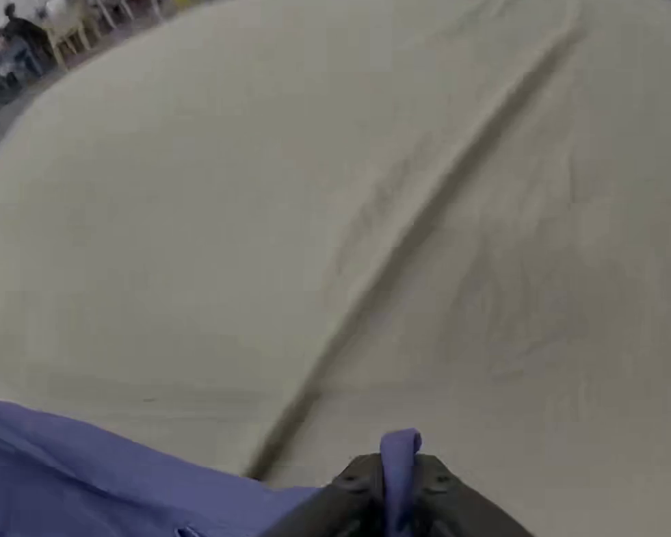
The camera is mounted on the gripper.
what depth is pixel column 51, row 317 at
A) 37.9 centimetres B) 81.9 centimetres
A
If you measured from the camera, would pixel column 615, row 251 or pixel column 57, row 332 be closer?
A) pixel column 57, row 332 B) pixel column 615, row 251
B
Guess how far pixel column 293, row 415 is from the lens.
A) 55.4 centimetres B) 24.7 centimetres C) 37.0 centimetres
B
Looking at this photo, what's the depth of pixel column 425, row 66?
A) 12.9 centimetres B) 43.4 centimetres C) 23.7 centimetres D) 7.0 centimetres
B
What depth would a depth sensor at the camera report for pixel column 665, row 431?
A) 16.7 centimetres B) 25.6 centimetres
A
